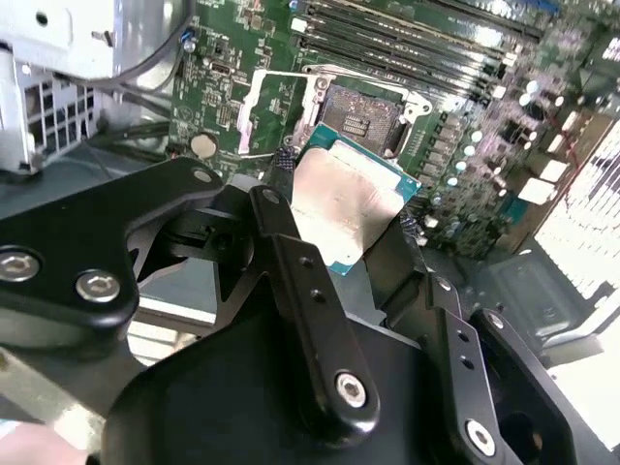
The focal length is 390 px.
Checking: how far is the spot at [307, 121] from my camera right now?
0.296 m.
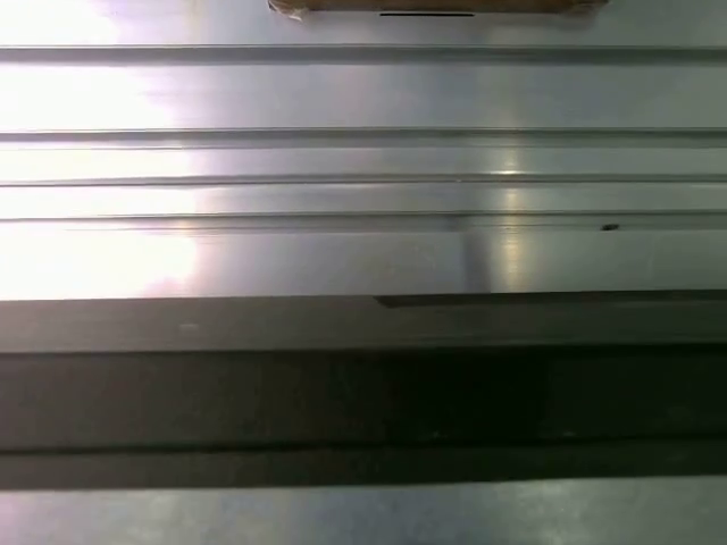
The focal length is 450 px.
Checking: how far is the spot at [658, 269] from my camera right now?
0.228 m.
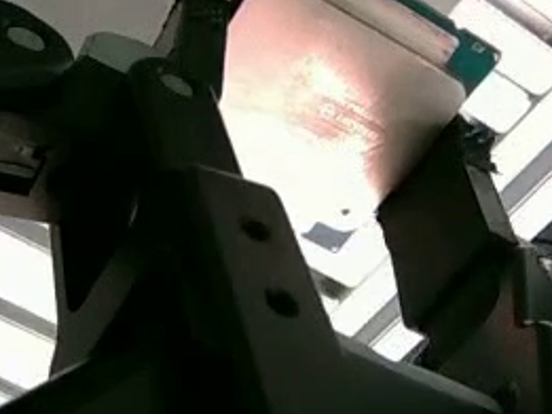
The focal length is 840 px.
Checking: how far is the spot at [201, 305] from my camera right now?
0.078 m.
